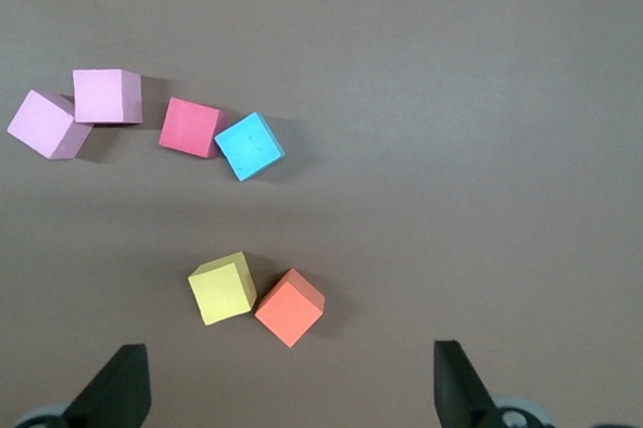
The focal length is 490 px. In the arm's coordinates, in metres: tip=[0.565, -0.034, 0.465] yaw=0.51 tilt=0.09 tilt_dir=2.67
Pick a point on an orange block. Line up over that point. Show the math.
Orange block: at (290, 308)
Spot straight below the gripper: (330, 201)
Offset right in the picture: about -0.047 m
Offset up in the picture: about -0.121 m
Picture right, in the arm's axes = (cos(yaw), sin(yaw)) = (cos(0.51), sin(0.51)) = (0.873, 0.488)
Picture up, in the arm's axes = (-sin(yaw), cos(yaw)) = (-0.488, 0.873)
Move = offset right * picture right + offset up * picture up = -0.047 * (0.873, 0.488) + (-0.121) * (-0.488, 0.873) = (0.018, -0.129) m
Target = tip + move = (0.565, -0.034) + (0.018, -0.129) = (0.583, -0.163) m
Distance to move = sqrt(0.018^2 + (-0.129)^2) = 0.130 m
Lined up already (within 0.02 m)? 0.130 >= 0.02, so no
